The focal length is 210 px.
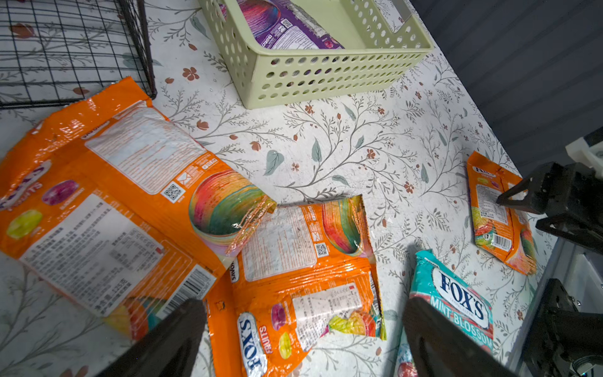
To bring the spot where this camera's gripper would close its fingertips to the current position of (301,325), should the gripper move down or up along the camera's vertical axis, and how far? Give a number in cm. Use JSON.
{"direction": "down", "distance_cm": 4.9}

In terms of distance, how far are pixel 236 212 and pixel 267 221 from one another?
33 millimetres

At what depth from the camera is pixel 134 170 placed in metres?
0.15

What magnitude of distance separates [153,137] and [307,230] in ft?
0.48

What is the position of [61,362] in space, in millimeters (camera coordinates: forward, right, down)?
(129, -148, 101)

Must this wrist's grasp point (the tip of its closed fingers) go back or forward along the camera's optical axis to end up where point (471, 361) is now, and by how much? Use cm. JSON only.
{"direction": "back", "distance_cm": 3.5}

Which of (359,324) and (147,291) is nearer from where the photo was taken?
(147,291)

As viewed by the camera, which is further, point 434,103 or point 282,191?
point 434,103

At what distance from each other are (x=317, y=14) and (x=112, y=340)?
449mm

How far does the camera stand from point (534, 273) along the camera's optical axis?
359 millimetres

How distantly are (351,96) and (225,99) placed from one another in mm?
192

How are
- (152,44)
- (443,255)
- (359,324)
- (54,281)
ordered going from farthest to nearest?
(443,255) > (152,44) > (359,324) > (54,281)

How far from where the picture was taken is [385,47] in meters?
0.35

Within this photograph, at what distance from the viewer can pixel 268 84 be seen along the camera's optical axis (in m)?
0.22

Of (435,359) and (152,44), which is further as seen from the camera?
(152,44)

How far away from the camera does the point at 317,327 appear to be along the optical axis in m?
0.17

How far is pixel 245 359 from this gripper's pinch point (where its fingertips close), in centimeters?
9.6

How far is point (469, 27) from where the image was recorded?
1.737 ft

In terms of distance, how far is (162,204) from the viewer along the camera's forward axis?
0.501 feet

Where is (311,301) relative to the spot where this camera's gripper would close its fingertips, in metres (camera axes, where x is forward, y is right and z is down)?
(0.075, 0.008, 0.035)

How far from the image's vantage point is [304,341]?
0.17m

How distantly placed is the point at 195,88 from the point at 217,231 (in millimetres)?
153

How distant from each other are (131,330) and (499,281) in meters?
0.46

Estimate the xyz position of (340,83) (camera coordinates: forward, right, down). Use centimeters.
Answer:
(27.7, 5.2, -12.8)

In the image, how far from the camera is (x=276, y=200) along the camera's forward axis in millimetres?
222

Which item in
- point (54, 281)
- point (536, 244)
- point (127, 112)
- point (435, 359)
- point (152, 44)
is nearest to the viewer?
point (435, 359)

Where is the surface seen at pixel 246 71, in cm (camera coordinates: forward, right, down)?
(20.4, -5.3, -10.5)
